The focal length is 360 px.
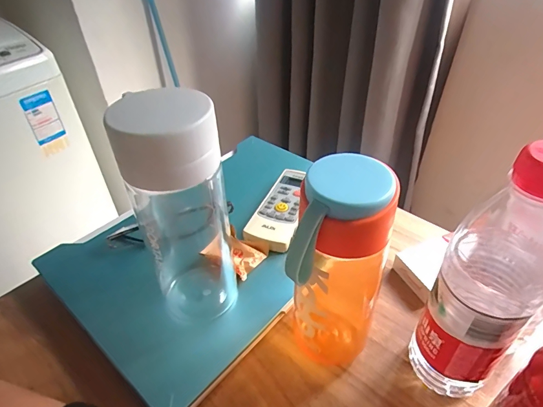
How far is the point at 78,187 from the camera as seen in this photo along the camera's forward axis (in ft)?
3.339

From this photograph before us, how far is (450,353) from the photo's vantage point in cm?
26.9

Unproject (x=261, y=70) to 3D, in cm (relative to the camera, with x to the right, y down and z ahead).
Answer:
(-3.5, -47.6, 130.1)

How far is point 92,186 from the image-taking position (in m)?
1.049

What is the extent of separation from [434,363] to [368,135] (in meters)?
0.907

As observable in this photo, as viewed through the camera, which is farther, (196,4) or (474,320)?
(196,4)

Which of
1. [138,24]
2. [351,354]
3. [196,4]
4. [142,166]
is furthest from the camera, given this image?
[196,4]

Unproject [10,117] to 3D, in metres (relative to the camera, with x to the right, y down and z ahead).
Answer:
(-0.534, -0.176, 0.749)

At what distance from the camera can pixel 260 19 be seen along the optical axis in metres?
1.163

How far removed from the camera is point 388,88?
99.4 centimetres

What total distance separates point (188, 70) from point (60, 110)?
482 millimetres

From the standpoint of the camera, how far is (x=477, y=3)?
92.8 cm

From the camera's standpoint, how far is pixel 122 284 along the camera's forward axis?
1.249ft

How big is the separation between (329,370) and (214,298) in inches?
4.97

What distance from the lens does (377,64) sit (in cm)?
97.9

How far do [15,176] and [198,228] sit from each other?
67.8 centimetres

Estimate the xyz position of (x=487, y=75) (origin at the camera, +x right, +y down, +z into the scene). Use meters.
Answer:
(0.611, -0.362, 1.025)

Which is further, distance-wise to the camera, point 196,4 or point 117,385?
point 196,4

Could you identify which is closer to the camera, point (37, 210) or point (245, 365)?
point (245, 365)

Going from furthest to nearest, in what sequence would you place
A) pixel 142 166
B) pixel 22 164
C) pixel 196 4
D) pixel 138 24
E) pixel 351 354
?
pixel 196 4 > pixel 138 24 > pixel 22 164 > pixel 351 354 > pixel 142 166

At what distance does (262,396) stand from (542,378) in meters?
0.207

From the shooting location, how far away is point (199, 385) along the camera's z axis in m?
0.300

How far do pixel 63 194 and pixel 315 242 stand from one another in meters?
0.982
